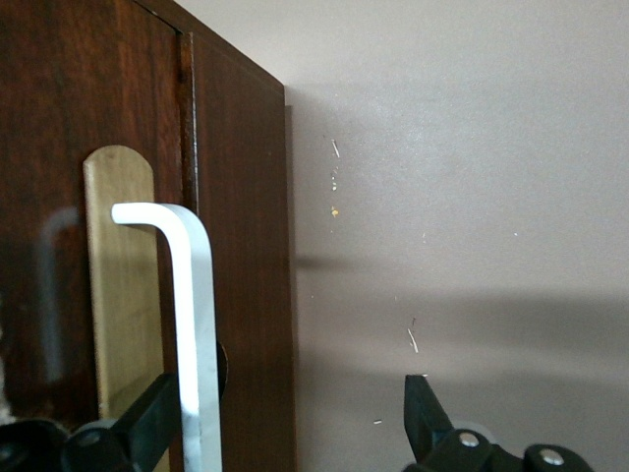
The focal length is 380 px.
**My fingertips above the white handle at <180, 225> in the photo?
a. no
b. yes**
a.

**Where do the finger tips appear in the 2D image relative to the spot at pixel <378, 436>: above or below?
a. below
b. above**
b.

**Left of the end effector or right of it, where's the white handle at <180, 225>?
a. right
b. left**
b.

